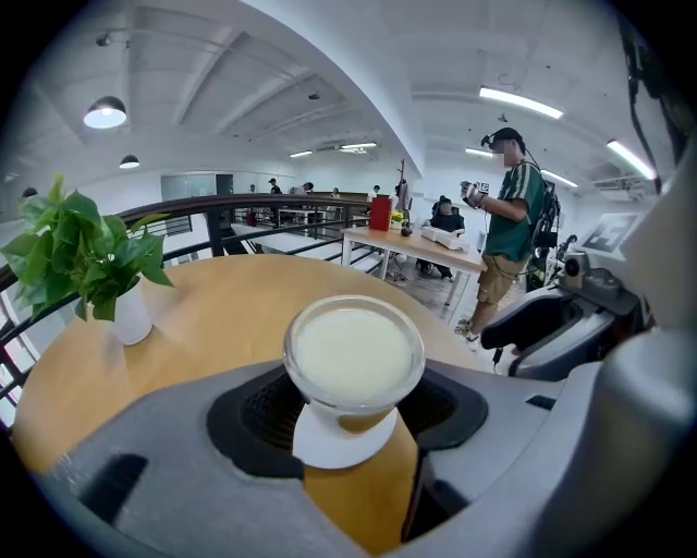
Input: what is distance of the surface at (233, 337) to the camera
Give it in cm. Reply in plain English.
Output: It's roughly 23.8 centimeters from the lens.
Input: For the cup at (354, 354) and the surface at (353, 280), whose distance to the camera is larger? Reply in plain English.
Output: My answer is the surface at (353, 280).
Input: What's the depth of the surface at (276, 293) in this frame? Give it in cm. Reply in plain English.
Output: Around 37.8 centimeters.
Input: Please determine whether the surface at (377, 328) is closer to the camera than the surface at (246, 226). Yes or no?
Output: Yes
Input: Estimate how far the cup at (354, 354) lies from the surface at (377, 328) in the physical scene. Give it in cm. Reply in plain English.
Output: Straight line: 2.0 centimeters.
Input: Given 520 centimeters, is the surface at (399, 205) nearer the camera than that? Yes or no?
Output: Yes
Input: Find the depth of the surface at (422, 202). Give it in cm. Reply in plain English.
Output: It's 509.7 centimeters away.
